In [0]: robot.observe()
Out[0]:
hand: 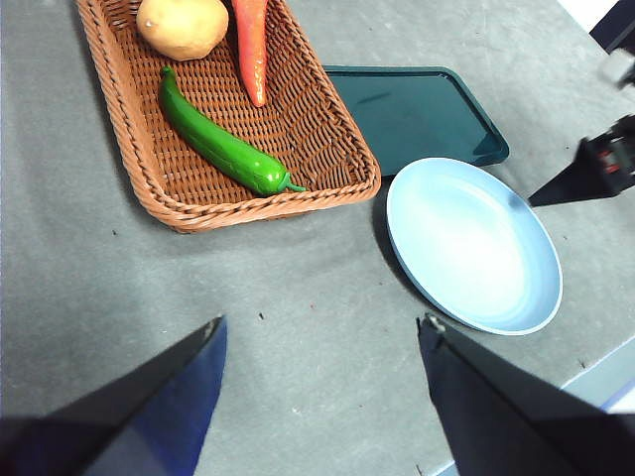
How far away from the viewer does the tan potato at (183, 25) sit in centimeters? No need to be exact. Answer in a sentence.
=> The camera's distance to the tan potato at (183, 25) comes out to 39 cm.
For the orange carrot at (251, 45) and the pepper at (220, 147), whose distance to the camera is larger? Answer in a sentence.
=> Checking the orange carrot at (251, 45) against the pepper at (220, 147), the farther from the camera turns out to be the orange carrot.
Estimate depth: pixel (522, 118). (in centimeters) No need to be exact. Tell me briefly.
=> The camera's distance to pixel (522, 118) comes out to 65 cm.
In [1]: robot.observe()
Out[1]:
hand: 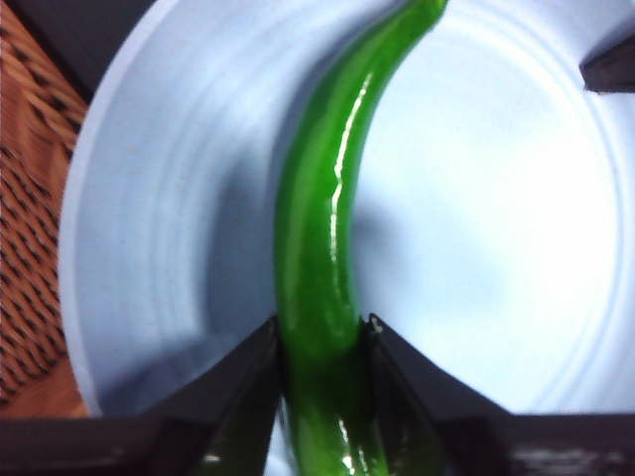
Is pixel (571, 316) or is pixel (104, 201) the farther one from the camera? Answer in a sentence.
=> Of pixel (571, 316) and pixel (104, 201), the one sitting further away is pixel (571, 316).
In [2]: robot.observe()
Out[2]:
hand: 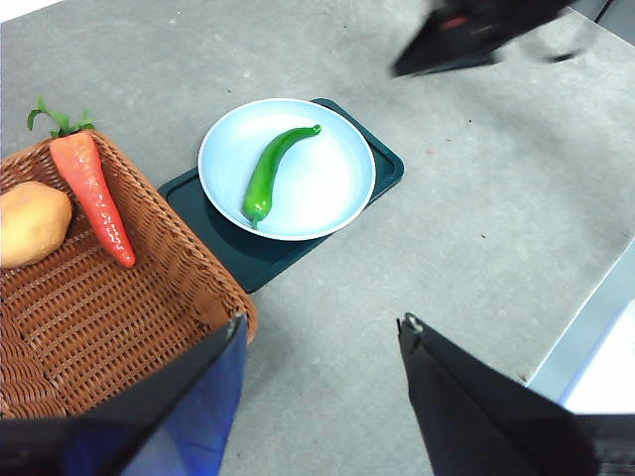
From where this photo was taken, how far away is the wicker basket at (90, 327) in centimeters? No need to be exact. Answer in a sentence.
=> The camera sees the wicker basket at (90, 327) at a depth of 42 cm.
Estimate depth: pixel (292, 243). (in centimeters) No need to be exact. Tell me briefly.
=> The z-distance from the camera to pixel (292, 243) is 49 cm.
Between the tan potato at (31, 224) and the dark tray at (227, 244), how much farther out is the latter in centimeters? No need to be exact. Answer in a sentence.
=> With the tan potato at (31, 224) set to zero depth, the dark tray at (227, 244) sits at 8 cm.
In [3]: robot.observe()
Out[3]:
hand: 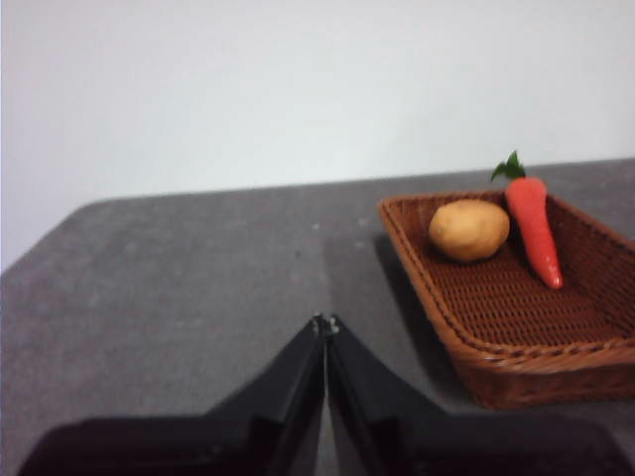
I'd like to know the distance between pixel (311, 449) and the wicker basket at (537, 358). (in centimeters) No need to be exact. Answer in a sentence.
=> The distance separating pixel (311, 449) and the wicker basket at (537, 358) is roughly 19 cm.
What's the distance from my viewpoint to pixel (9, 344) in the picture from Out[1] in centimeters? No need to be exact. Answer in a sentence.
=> Looking through the camera, pixel (9, 344) in the picture from Out[1] is about 20 cm away.
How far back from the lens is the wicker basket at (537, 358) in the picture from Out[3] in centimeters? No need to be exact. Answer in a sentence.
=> The distance between the lens and the wicker basket at (537, 358) in the picture from Out[3] is 25 cm.
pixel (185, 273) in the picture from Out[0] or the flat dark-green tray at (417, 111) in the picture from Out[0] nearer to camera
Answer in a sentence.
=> Pixel (185, 273) in the picture from Out[0] and the flat dark-green tray at (417, 111) in the picture from Out[0] differ in depth, and the closer of them is pixel (185, 273) in the picture from Out[0].
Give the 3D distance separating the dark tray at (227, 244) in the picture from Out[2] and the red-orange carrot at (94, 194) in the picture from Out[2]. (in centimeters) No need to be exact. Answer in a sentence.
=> The estimated distance from the red-orange carrot at (94, 194) in the picture from Out[2] to the dark tray at (227, 244) in the picture from Out[2] is 13 cm.
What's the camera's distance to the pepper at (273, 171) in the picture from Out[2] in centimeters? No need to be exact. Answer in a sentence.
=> The camera's distance to the pepper at (273, 171) in the picture from Out[2] comes out to 51 cm.
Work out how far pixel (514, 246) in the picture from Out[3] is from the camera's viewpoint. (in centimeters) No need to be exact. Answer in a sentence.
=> The image puts pixel (514, 246) in the picture from Out[3] at a depth of 49 cm.
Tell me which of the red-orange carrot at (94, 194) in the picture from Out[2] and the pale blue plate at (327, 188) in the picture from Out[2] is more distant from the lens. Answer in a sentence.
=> When the red-orange carrot at (94, 194) in the picture from Out[2] and the pale blue plate at (327, 188) in the picture from Out[2] are compared by camera distance, the farther is the pale blue plate.
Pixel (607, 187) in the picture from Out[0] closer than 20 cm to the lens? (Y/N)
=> N
